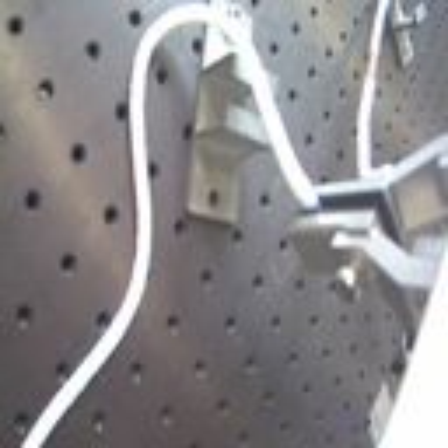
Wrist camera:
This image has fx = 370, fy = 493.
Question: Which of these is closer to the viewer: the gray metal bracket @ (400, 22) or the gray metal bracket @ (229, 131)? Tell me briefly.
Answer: That's the gray metal bracket @ (229, 131).

